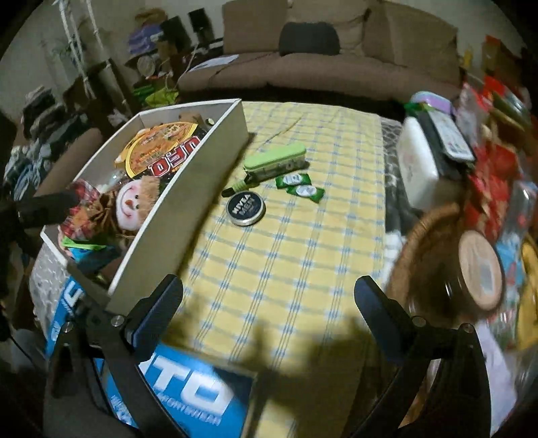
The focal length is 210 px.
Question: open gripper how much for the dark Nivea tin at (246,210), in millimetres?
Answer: 56 millimetres

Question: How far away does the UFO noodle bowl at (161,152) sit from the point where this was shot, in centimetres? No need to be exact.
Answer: 32 centimetres

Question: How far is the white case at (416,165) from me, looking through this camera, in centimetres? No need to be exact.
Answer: 25 centimetres

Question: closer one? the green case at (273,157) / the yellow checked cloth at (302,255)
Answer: The yellow checked cloth

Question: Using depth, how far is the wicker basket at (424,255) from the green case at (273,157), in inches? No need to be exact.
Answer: 10 inches

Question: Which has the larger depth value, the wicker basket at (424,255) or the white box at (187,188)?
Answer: The white box

